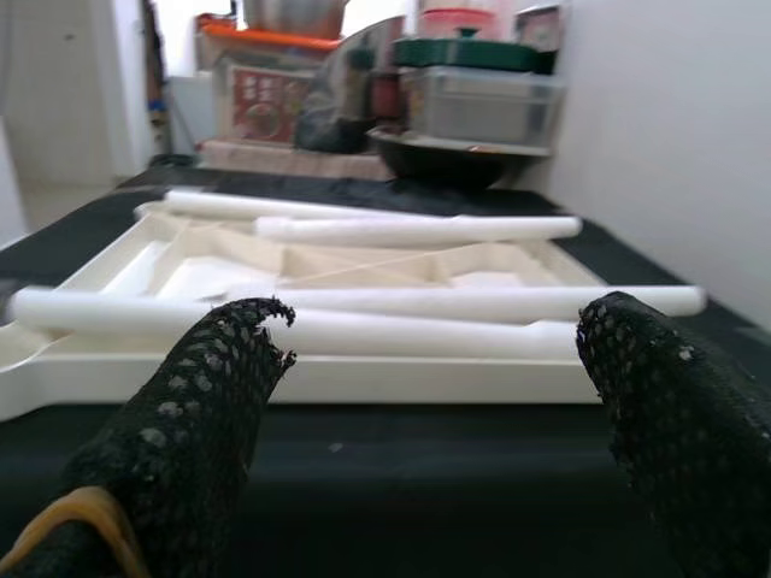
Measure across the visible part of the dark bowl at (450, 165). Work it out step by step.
True size: about 27.8 cm
Opposite edges: (376, 149), (501, 177)
Apparent size = sqrt((501 - 376)^2 + (177 - 149)^2) = 128 px
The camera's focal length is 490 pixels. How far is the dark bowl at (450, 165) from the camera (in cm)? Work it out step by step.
Depth = focal length * true size / apparent size = 490 * 27.8 / 128 = 106.4 cm
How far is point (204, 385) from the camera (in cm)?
6.9
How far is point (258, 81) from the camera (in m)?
1.260
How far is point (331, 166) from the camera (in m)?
1.334
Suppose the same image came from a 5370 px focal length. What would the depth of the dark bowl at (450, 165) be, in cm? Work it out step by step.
Depth = focal length * true size / apparent size = 5370 * 27.8 / 128 = 1166.3 cm
